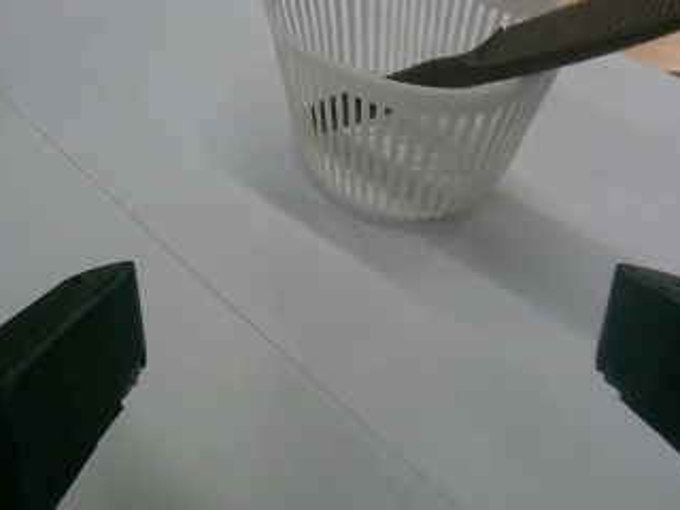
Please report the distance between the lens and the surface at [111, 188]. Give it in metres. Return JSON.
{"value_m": 0.28}
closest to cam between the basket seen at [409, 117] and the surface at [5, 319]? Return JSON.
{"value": "basket seen at [409, 117]"}
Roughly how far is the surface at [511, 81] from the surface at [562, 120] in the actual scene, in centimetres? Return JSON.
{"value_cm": 14}
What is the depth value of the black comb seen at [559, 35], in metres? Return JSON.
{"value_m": 0.17}
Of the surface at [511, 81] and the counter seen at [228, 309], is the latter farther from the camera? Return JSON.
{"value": true}
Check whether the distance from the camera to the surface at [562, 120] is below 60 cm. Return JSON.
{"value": true}
